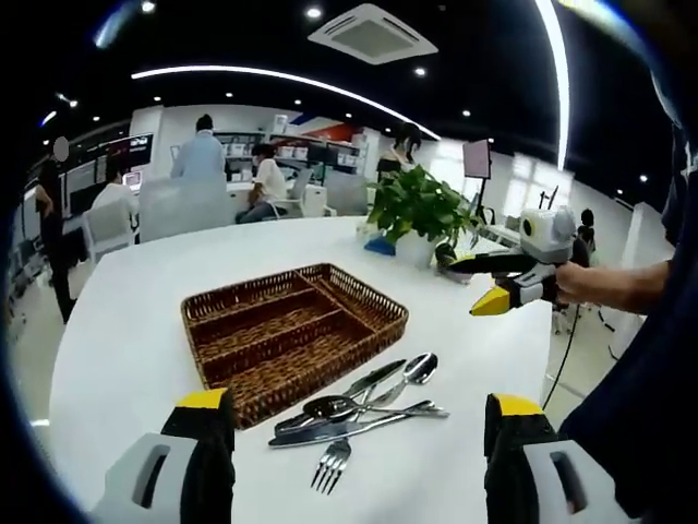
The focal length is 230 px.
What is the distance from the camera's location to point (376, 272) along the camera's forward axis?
677 millimetres

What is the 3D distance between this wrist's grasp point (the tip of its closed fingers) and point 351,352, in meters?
0.192

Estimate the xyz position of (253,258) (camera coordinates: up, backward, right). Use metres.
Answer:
(0.069, -0.630, -0.321)

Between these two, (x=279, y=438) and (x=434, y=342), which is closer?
(x=279, y=438)

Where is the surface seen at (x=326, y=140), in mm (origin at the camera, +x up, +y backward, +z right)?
(3192, -4475, -791)

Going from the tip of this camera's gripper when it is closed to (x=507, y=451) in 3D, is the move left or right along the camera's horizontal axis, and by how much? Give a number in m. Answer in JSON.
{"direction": "right", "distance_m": 0.056}

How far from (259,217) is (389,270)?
1.803 metres

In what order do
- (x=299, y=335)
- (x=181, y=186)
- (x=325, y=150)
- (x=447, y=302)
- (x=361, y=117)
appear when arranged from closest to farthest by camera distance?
(x=299, y=335) → (x=447, y=302) → (x=181, y=186) → (x=325, y=150) → (x=361, y=117)

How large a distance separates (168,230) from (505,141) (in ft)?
17.624

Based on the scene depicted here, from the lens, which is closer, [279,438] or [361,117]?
[279,438]

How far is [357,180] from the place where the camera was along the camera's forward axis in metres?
2.473

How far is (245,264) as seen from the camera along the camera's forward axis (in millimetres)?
585

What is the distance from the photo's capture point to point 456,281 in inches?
28.23

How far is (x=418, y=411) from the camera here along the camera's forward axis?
0.272m

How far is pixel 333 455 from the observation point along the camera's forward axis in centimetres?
19.5

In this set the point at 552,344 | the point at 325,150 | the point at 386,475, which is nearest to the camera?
the point at 386,475

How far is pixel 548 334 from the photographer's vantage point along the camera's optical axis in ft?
1.610

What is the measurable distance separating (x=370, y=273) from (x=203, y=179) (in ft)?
2.851

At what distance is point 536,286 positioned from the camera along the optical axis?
7.66 inches

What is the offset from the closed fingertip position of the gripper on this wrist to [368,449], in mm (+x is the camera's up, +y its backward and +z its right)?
(-146, -94, 10)

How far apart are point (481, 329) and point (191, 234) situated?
1.067 meters

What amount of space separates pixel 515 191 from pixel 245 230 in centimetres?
498.3

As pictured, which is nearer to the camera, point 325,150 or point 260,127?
point 325,150

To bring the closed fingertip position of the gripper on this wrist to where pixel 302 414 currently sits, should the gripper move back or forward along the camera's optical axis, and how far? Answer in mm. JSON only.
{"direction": "forward", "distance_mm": 122}

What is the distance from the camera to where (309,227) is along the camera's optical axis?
99.8 centimetres

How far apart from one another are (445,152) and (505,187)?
171.9 cm

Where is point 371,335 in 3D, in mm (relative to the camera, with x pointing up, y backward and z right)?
(-81, -337, 15)
